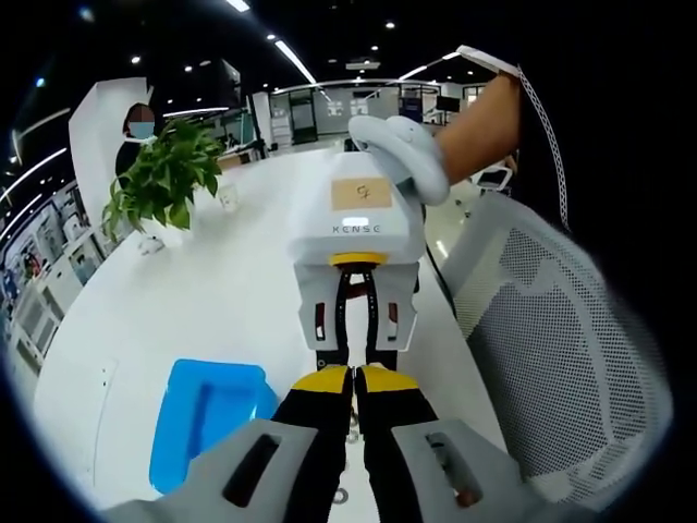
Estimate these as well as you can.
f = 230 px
Prompt: How far into the scene is the spot at pixel (187, 244), counting from the camera?
Response: approximately 52.6 cm

Prompt: Could you estimate how far the spot at pixel (175, 293) is from the camera?
Response: approximately 36.1 cm

Prompt: I want the one farther from the camera, the spot at pixel (309, 87) or the spot at pixel (342, 361).
Response: the spot at pixel (309, 87)

Prompt: Is the spot at pixel (536, 245) in excess of 40 cm from the lens?
Response: nope

Prompt: What is the depth value of the spot at pixel (228, 294)?
Response: approximately 35.3 cm

Prompt: Estimate how far from the lens the spot at pixel (503, 187) is.
Response: approximately 169.5 cm

Prompt: need distance the spot at pixel (342, 361) to the spot at pixel (536, 245)
Response: approximately 24.8 cm

